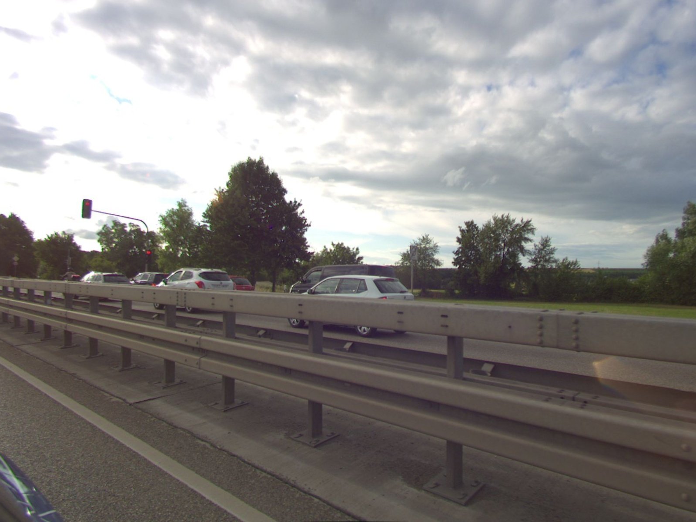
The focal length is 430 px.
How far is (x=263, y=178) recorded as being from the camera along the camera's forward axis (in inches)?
1528

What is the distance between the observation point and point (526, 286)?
72.6m

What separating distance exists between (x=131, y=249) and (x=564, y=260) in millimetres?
76586

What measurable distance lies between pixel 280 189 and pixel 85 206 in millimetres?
15868

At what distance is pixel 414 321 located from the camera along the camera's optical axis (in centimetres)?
1080

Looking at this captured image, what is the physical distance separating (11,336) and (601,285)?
74.8m

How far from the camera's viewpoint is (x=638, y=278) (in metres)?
66.9

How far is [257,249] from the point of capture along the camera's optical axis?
36.8 meters

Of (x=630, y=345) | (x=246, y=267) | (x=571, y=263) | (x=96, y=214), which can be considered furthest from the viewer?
(x=571, y=263)

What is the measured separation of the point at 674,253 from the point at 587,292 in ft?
43.3

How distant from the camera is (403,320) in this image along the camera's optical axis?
1033 cm

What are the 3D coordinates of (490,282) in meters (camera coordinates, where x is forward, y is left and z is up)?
(72.08, -23.75, -3.54)

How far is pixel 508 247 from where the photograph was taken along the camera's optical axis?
71491 mm

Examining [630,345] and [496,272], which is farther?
[496,272]

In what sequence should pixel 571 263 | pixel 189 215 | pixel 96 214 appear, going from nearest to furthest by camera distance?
pixel 96 214, pixel 189 215, pixel 571 263

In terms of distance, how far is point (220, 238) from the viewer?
3379 cm

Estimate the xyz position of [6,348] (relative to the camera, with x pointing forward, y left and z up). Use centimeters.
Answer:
(815, 631, -157)

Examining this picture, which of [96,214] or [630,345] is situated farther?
[96,214]

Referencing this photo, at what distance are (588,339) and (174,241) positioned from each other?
116 ft

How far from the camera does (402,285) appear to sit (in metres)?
11.1

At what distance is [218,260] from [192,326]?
22756 millimetres

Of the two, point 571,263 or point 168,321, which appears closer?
point 168,321

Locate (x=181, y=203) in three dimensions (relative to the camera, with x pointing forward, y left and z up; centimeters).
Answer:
(4218, 1609, 539)
